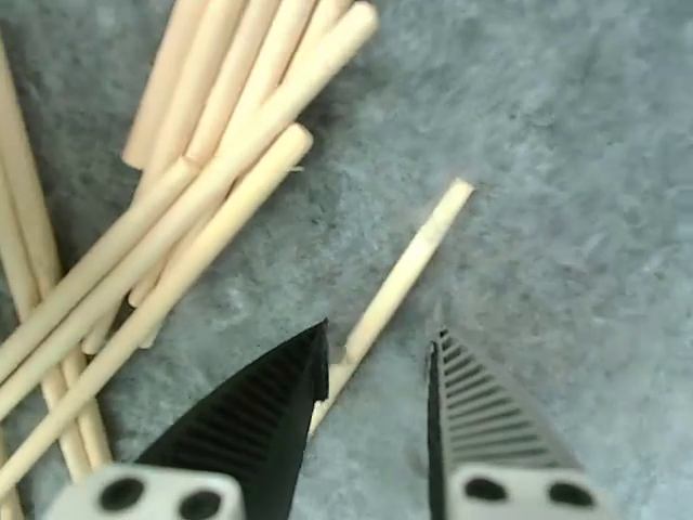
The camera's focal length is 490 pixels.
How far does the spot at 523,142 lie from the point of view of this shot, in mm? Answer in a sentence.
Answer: The depth of the spot at 523,142 is 105 millimetres.
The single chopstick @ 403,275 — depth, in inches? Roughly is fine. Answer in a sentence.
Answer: From where the picture was taken, the single chopstick @ 403,275 is about 5 inches away.
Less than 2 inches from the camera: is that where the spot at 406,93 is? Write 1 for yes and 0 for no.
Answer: 0
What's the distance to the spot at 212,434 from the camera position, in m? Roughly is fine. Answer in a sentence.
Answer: Looking through the camera, the spot at 212,434 is about 0.09 metres away.
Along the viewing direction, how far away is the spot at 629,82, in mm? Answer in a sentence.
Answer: Along the camera's viewing axis, the spot at 629,82 is 100 millimetres out.
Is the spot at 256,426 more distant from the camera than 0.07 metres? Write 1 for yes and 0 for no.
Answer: 1
